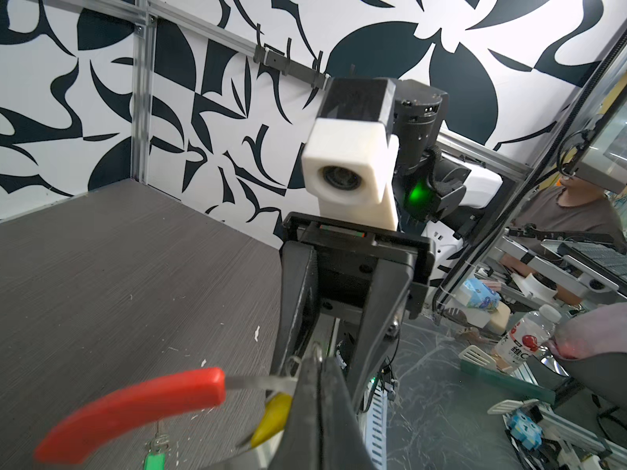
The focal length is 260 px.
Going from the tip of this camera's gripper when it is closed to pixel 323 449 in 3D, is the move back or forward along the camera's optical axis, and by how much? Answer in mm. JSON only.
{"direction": "back", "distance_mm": 36}

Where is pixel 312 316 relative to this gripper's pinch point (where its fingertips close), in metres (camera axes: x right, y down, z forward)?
(-0.001, 0.003, 0.080)

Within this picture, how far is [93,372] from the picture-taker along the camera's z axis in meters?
0.400

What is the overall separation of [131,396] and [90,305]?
50.9cm

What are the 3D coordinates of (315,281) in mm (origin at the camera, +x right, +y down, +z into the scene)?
(2, 27, 170)

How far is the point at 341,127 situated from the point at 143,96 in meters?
0.878

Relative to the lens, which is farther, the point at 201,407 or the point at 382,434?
the point at 382,434

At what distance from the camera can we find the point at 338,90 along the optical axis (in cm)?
10.8

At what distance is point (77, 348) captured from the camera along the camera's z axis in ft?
1.365

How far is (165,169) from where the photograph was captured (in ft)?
2.786

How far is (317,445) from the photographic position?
6.0 centimetres

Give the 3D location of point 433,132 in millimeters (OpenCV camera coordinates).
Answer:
(109, -87, 233)

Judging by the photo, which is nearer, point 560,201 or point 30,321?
point 30,321

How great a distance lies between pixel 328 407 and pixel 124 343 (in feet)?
1.659

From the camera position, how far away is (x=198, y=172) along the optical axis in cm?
82.6

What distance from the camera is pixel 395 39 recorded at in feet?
1.885

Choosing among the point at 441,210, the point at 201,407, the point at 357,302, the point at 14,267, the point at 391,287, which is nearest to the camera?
the point at 201,407

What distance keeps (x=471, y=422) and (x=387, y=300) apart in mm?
599

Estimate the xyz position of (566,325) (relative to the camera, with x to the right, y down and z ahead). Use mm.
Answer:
(1096, 365, 1127)

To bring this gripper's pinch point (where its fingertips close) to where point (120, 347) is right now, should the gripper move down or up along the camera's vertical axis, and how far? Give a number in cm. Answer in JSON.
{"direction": "down", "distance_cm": 12.3}

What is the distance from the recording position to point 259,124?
0.723 m

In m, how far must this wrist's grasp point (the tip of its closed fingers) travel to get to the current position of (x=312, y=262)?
0.074

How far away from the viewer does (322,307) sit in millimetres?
192

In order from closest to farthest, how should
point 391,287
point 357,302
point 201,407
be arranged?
point 201,407, point 391,287, point 357,302

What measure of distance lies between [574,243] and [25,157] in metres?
1.135

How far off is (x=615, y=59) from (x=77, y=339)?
1.070 meters

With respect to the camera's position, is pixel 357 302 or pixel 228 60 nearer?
pixel 357 302
